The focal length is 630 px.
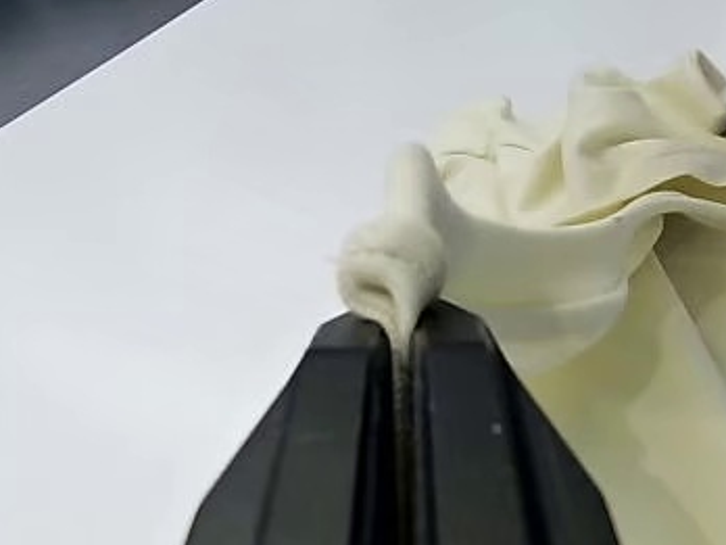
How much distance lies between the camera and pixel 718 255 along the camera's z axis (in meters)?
0.21

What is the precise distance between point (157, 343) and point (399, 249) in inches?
9.64

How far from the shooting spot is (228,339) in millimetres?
296

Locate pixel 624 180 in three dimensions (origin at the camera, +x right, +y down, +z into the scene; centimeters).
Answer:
(8.0, -2.8, 18.7)

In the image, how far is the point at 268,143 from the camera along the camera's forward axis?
0.43 m

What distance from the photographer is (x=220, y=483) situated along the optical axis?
6.5 centimetres

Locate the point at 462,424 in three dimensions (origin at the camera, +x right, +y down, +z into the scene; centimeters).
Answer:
(1.0, 1.6, 6.4)

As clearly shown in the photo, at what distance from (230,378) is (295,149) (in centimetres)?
18.9

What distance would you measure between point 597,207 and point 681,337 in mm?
47

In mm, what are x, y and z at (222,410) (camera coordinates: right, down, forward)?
(-56, 56, 263)

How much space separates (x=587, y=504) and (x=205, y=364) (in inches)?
9.74

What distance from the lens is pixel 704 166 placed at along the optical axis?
18.7cm

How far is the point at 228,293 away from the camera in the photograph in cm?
32.3

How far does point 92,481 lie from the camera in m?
0.26

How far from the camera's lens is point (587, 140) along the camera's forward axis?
0.20m

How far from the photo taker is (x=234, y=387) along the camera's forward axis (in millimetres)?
272
